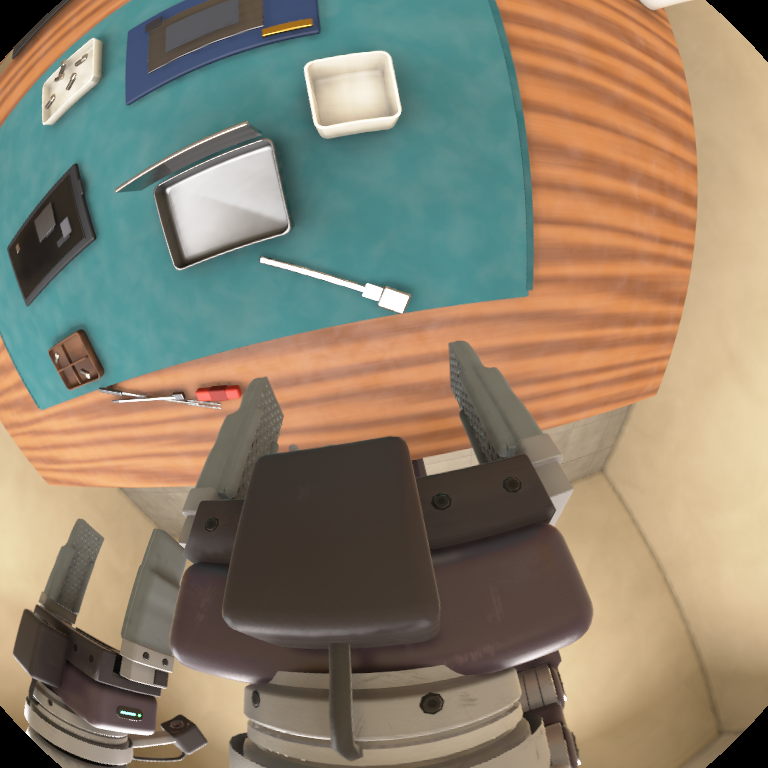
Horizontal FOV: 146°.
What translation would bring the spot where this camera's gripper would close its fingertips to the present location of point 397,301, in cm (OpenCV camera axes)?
(2.8, -9.5, 18.5)

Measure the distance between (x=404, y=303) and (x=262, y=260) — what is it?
6.81 inches

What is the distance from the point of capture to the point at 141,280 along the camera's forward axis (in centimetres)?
29.2

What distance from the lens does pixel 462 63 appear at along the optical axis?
18.9cm

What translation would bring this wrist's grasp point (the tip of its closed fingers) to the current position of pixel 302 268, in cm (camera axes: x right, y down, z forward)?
(-7.9, -12.9, 15.7)

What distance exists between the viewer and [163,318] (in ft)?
1.071

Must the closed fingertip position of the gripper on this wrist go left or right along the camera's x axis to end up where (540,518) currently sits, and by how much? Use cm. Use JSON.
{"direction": "right", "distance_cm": 4.8}

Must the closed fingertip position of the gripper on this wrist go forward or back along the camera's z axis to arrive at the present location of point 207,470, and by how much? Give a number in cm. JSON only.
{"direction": "back", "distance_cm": 6.1}

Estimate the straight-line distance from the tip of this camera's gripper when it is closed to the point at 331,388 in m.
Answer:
0.271

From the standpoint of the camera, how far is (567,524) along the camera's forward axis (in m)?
1.722

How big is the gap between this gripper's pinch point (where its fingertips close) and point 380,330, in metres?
0.231

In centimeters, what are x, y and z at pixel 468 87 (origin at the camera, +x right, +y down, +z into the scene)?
(9.3, -32.7, 20.8)

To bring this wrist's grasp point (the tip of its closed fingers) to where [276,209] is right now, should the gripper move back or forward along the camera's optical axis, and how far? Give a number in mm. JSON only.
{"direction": "forward", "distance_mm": 117}

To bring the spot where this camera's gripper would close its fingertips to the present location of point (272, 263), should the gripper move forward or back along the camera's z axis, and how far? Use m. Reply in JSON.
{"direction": "forward", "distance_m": 0.149}

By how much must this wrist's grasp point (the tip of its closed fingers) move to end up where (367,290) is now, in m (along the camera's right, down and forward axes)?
(-0.007, -0.107, 0.181)

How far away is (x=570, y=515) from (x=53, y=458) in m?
2.758

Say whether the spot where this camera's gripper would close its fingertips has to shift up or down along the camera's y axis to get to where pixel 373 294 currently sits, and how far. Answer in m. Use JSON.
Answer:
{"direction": "up", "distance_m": 0.103}

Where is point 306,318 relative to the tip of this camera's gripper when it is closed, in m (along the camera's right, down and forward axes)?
(-0.082, -0.078, 0.197)

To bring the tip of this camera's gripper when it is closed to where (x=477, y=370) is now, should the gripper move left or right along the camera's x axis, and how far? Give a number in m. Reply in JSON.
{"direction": "right", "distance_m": 0.052}
